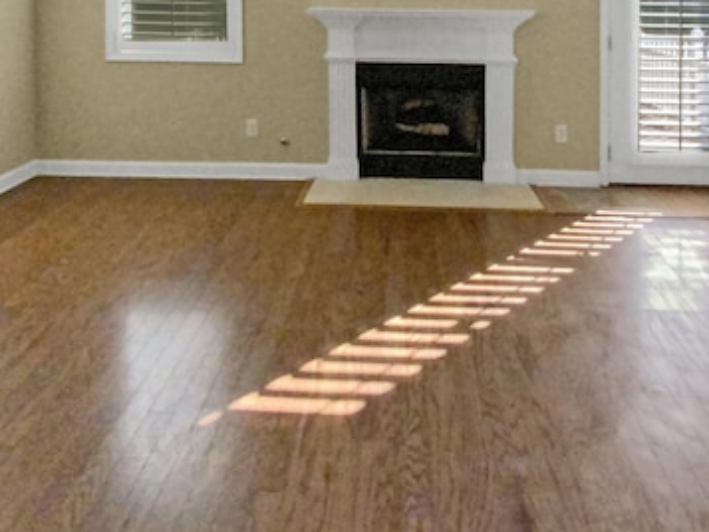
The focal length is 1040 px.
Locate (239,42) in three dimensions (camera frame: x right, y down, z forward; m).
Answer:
(-0.79, -1.54, 7.11)

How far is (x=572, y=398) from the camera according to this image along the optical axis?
3.22m

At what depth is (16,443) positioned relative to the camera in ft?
9.54

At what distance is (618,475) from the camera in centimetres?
268

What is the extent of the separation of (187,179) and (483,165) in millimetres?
2049

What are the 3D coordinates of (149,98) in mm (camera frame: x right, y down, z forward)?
(-1421, -1168, 7239)

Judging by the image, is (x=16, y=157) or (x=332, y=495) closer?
(x=332, y=495)

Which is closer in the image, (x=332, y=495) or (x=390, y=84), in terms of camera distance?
(x=332, y=495)

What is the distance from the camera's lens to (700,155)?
23.0 feet

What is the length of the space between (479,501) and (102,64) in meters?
5.45

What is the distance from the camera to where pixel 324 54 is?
707 centimetres

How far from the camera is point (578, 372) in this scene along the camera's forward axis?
3.46 m

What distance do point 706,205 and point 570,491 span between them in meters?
4.28

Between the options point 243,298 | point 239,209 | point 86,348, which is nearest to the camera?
point 86,348

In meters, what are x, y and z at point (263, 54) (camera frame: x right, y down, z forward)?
(-0.63, -1.46, 7.12)

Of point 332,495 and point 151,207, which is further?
point 151,207

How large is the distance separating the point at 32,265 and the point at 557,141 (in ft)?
12.1

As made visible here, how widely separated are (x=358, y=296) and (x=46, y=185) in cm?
335

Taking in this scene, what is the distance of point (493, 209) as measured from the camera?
20.6ft

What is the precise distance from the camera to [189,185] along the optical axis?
7042 mm

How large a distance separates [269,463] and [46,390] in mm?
925

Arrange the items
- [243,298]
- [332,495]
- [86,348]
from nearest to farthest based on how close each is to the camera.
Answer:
[332,495]
[86,348]
[243,298]

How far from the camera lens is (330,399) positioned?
323cm
